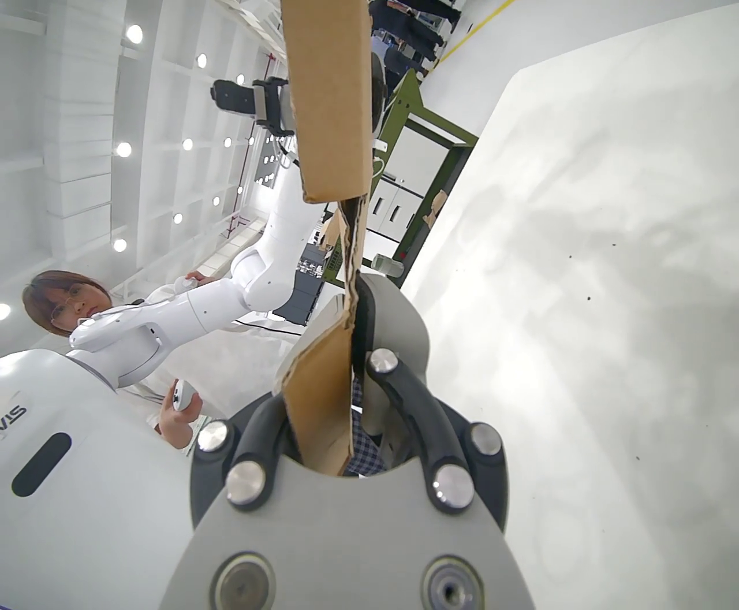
[request] Tell me how much more distant point 225,244 is than point 69,369.
[reply] 5721 mm
[request] If I'm looking through this camera, how far away is point 485,261?
[reply] 399 mm
[request] Point 161,557 nearer to the lens than point 198,493? (Y/N)
[reply] N
[request] In this picture, how far from the camera is point 602,536?
[reply] 164 mm
[request] In the actual world, point 637,512 is how far from point 198,493?
[reply] 251 mm
[request] I want to know how far point 161,557 is from point 225,244.
[reply] 6572 mm
[request] Estimate depth: point 637,512.
[reply] 151 mm
